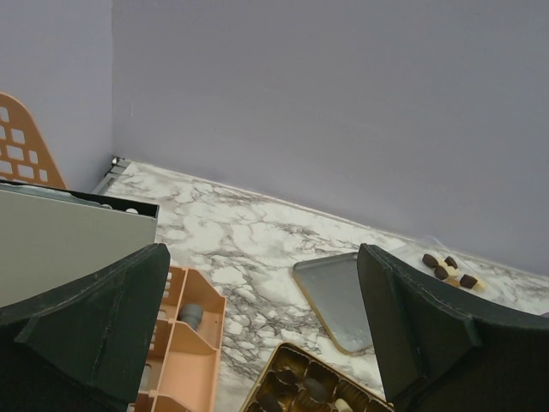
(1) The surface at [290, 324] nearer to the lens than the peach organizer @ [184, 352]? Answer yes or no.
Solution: no
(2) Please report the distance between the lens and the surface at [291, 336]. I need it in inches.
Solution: 20.4 inches
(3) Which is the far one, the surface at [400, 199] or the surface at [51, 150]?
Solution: the surface at [400, 199]
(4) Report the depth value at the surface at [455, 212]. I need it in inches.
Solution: 31.2 inches
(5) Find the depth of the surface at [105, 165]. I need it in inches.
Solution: 28.6 inches
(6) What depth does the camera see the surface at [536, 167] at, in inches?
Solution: 28.1 inches
